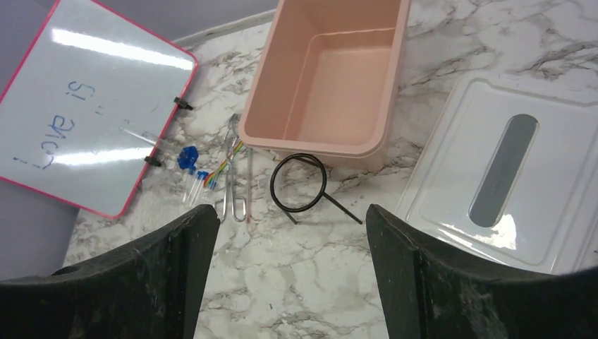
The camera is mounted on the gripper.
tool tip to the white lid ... 37 cm
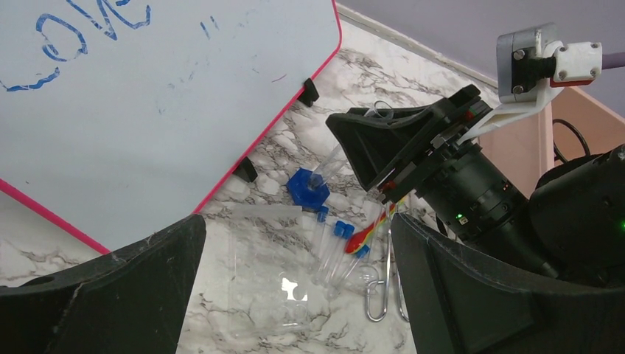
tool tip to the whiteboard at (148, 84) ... 20 cm
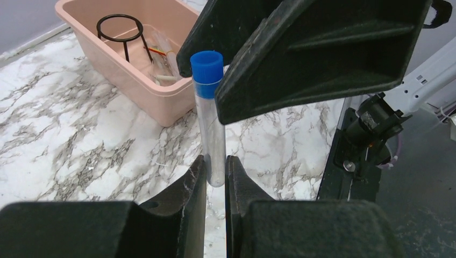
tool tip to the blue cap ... 7 cm
